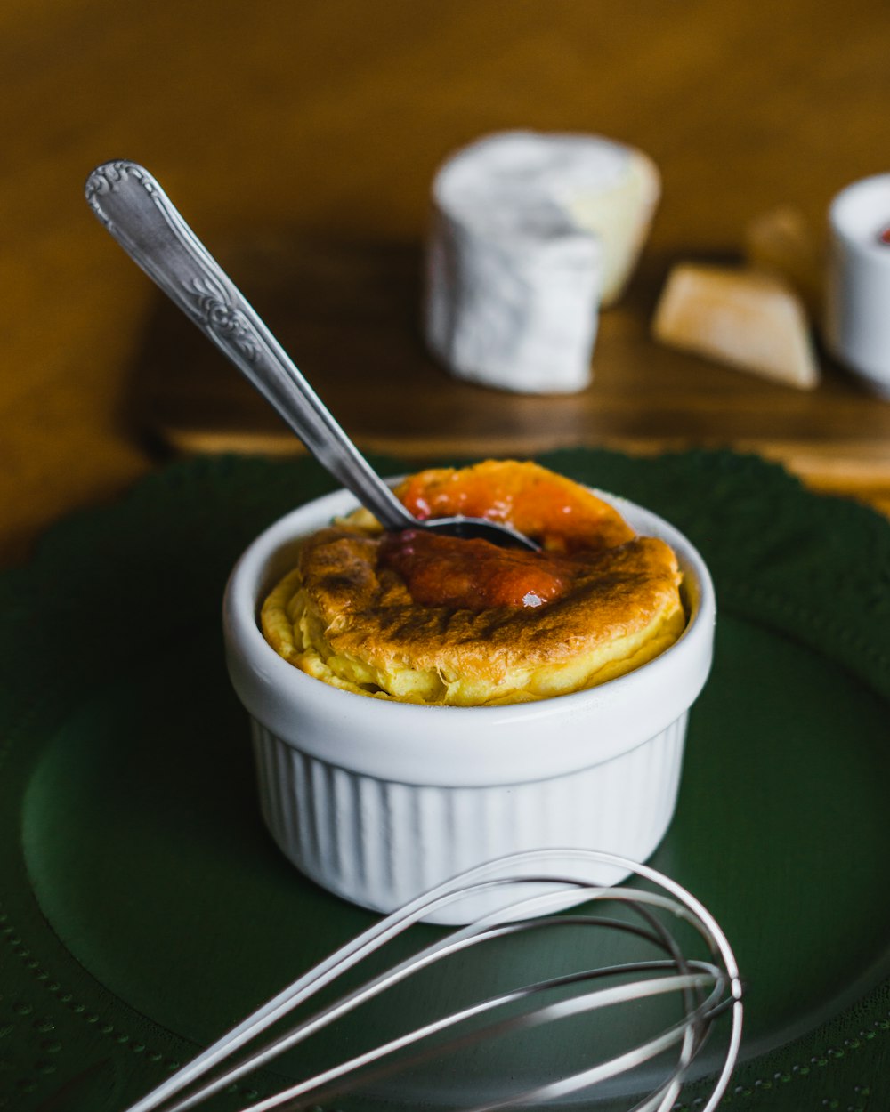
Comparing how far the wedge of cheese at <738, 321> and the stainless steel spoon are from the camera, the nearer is the stainless steel spoon.
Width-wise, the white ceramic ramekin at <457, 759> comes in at 8.3cm.
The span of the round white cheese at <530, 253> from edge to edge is 8.2cm.
